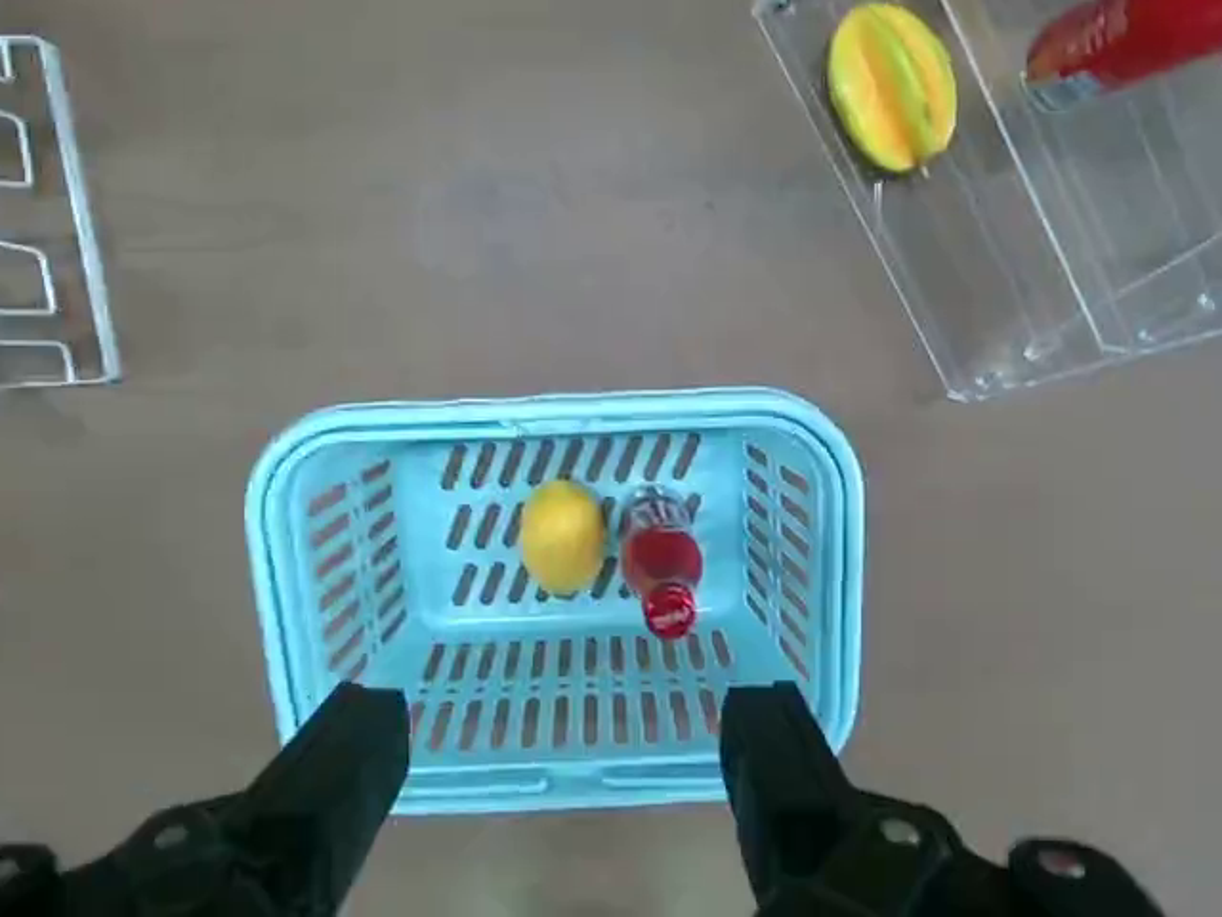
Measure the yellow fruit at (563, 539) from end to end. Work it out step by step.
True size: about 8.2 cm
Endpoints: (563, 480), (563, 595)
Apparent size = 595 - 480 = 115 px
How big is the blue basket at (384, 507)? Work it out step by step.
True size: about 32.0 cm
Endpoints: (260, 615), (859, 589)
Apparent size = sqrt((859 - 260)^2 + (615 - 589)^2) = 600 px
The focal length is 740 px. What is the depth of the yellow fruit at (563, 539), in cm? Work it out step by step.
Distance from the camera = focal length * true size / apparent size = 740 * 8.2 / 115 = 52.8 cm
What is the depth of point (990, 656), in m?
0.601
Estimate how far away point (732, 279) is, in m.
0.533
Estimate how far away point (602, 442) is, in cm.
55.7
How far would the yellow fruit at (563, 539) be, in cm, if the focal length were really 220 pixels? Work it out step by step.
Distance from the camera = focal length * true size / apparent size = 220 * 8.2 / 115 = 15.7 cm
